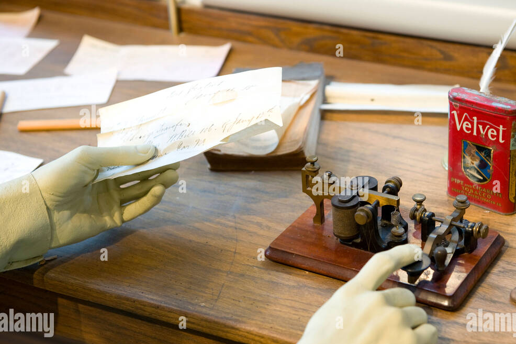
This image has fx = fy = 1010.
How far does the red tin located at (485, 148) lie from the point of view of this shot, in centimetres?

93.6 cm.

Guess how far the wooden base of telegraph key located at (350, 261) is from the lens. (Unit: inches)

35.1 in.

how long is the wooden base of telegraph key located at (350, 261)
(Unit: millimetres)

186 mm.

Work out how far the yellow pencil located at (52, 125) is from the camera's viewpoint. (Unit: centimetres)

113.4 cm.

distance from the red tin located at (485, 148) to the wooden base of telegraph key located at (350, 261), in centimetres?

16.7 cm.

